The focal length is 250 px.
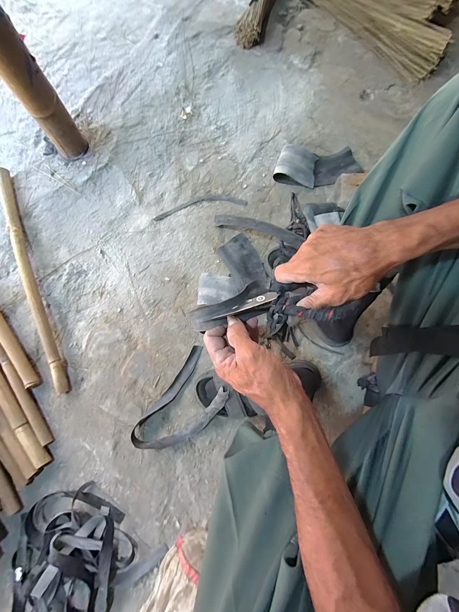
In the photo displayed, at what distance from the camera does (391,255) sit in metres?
0.26

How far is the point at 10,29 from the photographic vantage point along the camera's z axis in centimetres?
47.5

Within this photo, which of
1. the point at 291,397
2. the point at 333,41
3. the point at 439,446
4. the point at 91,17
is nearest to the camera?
the point at 291,397

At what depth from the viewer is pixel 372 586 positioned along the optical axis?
214 millimetres

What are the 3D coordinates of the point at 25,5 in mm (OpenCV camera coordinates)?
(-1111, -1632, 1356)

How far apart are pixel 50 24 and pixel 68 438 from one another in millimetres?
2028

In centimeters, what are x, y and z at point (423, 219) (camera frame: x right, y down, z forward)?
(20.5, -9.1, 26.4)

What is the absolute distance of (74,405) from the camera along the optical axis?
2.081 ft

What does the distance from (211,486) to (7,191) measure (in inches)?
38.12

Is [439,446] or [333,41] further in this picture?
[333,41]

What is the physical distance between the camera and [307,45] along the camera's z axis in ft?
2.71

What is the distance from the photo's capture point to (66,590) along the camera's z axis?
0.57 metres

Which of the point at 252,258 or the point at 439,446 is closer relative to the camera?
the point at 439,446

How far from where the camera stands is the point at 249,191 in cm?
73.2

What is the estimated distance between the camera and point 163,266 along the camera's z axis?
0.69 metres

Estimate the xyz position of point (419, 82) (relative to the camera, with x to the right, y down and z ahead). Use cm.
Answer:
(58.9, -69.5, 77.5)

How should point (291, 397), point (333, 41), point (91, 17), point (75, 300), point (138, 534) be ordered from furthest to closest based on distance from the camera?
1. point (91, 17)
2. point (333, 41)
3. point (75, 300)
4. point (138, 534)
5. point (291, 397)

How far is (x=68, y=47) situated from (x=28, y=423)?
5.856 ft

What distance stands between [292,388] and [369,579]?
0.17 meters

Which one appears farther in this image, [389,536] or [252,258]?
[252,258]

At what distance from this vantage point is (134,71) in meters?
0.81

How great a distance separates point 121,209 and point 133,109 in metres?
0.33

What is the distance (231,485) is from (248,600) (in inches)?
4.76
